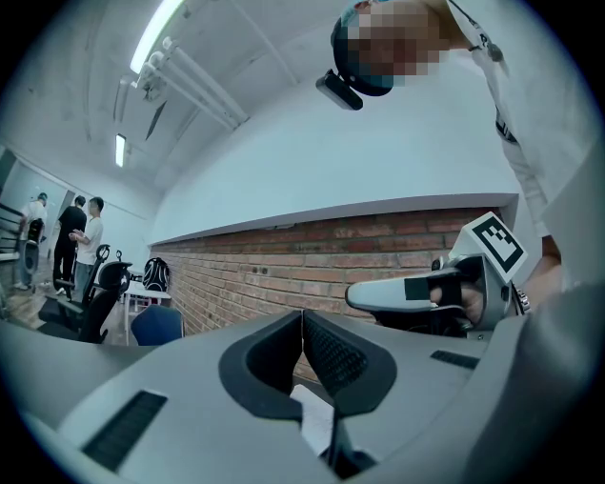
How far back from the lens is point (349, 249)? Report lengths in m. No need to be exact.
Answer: About 0.56m.
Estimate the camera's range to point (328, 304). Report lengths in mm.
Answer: The camera is 535mm from point (328, 304).
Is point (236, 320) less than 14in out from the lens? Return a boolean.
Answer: False
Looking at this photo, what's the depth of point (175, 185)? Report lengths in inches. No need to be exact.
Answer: The depth is 93in.
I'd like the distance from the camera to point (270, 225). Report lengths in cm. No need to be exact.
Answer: 73cm or so.
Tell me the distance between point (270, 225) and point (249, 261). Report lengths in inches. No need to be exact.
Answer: About 10in.
